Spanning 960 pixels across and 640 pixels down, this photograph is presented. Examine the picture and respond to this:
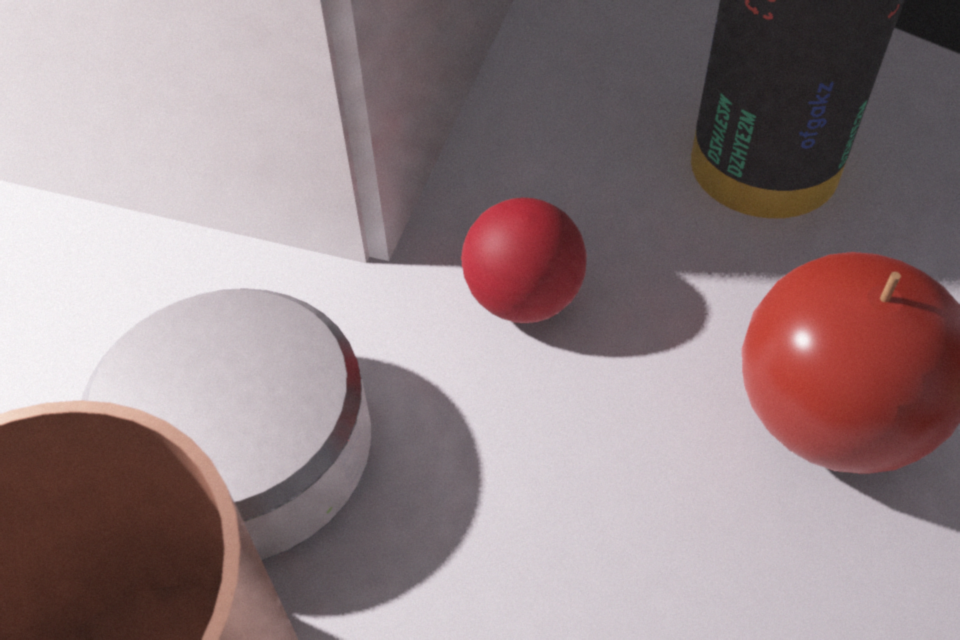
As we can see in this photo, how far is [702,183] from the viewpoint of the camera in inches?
15.66

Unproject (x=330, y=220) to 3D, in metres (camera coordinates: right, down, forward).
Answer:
(-0.054, -0.036, 0.367)

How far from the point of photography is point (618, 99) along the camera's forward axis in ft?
1.42

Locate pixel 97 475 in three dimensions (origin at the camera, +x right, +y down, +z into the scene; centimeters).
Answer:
(-9.2, 3.8, 24.8)

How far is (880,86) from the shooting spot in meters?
0.43

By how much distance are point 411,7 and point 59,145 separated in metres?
0.14

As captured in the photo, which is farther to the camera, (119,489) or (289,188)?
(289,188)

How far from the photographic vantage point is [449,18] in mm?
386

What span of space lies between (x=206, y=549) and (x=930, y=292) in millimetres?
213

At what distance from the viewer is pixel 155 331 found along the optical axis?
319 mm

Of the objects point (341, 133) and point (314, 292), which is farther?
point (314, 292)

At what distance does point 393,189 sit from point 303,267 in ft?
0.15

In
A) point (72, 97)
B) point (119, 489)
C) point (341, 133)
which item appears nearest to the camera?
point (119, 489)

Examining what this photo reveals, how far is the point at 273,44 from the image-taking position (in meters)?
0.31

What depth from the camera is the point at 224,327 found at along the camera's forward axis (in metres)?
0.32

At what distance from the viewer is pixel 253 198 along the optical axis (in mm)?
370

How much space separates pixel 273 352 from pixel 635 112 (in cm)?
19.6
